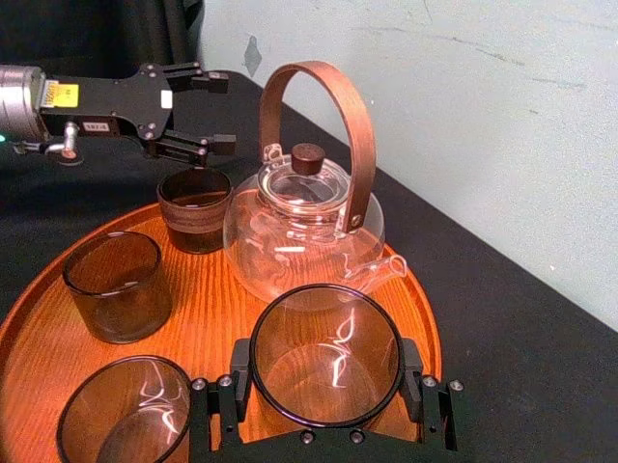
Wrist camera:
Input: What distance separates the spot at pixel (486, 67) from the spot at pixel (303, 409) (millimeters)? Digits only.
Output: 350
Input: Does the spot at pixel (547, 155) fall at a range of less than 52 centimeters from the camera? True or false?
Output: True
